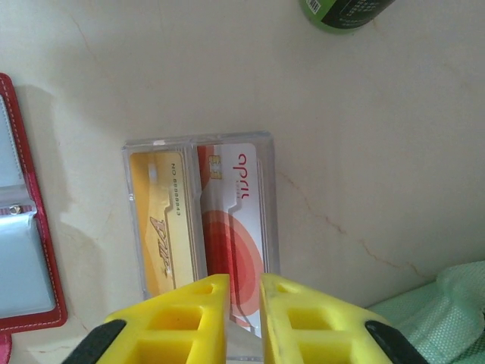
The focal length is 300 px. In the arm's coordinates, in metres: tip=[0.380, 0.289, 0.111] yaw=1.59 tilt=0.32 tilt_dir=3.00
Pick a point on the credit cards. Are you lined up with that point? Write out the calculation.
Credit cards: pixel (199, 219)
Spot straight below the gripper: (240, 244)
Error right in the picture ≈ -0.019 m
Error up in the picture ≈ 0.008 m
Picture right, in the arm's axes = (cos(yaw), sin(yaw)) = (cos(1.59), sin(1.59)) = (-0.019, 1.000)
Picture up, in the arm's axes = (-sin(yaw), cos(yaw)) = (-1.000, -0.019)
Move = error right × picture right + error up × picture up = -0.019 × (-0.019, 1.000) + 0.008 × (-1.000, -0.019) = (-0.008, -0.019) m
New position = tip + move = (0.380, 0.289) + (-0.008, -0.019) = (0.372, 0.270) m
Length of the move = √((-0.008)² + (-0.019)²) = 0.021 m
Lined up (within 0.02 m)? 0.021 ≥ 0.02, so no
